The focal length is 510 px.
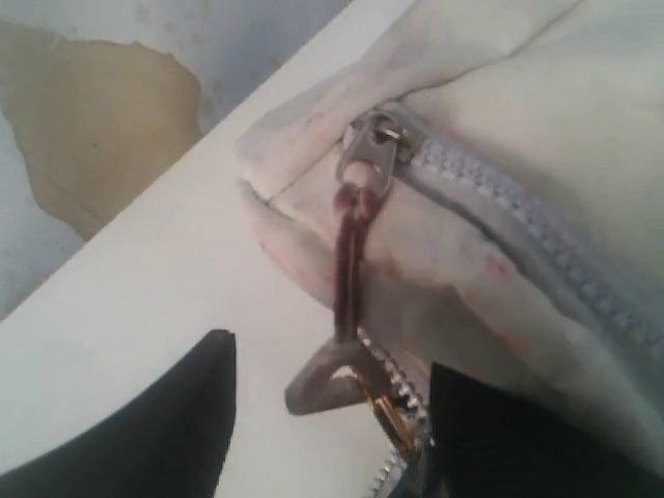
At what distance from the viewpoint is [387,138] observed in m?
0.10

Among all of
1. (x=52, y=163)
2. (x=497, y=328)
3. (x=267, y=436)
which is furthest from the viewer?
(x=52, y=163)

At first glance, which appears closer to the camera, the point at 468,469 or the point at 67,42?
the point at 468,469

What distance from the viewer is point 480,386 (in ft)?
0.30

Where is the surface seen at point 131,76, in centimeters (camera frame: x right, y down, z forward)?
(-11.8, -8.8, 30.3)

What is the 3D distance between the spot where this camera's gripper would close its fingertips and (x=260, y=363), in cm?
12.8

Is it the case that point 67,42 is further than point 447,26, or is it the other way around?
point 67,42

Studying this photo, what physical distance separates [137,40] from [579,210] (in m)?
0.27

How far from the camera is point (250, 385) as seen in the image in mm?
235

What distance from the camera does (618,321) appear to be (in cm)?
8.6

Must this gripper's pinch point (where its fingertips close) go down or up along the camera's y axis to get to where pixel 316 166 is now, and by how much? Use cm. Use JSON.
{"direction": "up", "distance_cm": 4.5}

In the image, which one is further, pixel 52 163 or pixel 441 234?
pixel 52 163

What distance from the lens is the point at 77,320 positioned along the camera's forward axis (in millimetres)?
297

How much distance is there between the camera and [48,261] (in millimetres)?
340

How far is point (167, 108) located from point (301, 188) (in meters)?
0.25

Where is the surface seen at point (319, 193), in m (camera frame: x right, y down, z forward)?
(-0.003, -0.007, 0.112)

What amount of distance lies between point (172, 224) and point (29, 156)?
0.09m

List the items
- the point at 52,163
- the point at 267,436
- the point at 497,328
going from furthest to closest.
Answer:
the point at 52,163 > the point at 267,436 > the point at 497,328

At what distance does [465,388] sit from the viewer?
0.10 metres

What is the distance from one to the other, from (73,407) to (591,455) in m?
0.27

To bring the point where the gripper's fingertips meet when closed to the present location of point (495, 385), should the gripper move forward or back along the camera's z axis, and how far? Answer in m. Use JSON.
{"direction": "back", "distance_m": 0.029}

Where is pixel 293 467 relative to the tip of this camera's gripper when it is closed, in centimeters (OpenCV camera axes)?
(-1.7, 6.7, 9.0)

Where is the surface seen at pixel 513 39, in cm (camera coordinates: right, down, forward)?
(4.2, -4.2, 11.7)

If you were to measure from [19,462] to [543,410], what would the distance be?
10.95 inches

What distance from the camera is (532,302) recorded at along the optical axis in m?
0.09

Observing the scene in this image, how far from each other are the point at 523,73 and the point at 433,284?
5.0cm

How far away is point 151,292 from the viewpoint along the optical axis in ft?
0.94
